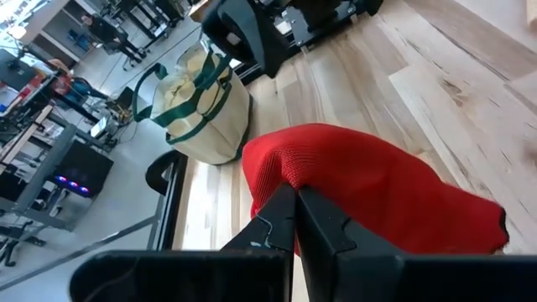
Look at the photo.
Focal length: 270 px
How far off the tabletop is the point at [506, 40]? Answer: It's 0.0 cm up.
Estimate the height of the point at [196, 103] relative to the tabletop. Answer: It's 12.6 cm up.
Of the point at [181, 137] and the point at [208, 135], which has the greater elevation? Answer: The point at [181, 137] is higher.
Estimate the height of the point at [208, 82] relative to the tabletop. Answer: Its height is 13.6 cm.
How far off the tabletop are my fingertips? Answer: The drop is 19.9 cm.
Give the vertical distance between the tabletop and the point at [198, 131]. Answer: Its height is 9.5 cm.
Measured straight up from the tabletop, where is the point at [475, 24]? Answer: Its height is 0.0 cm.
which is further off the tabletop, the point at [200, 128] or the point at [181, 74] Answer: The point at [181, 74] is higher.
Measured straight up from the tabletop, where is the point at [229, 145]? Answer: Its height is 3.3 cm.
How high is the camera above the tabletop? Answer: It's 28.5 cm up.
